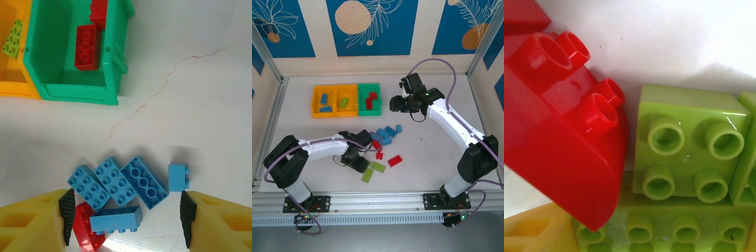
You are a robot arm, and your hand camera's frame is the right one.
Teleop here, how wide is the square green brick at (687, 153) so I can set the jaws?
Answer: ~2.9 centimeters
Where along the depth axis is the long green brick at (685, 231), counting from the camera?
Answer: ~7.3 centimeters
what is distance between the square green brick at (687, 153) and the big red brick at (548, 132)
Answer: ~3.7 centimeters
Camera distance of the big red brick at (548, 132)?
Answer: ~4.3 centimeters
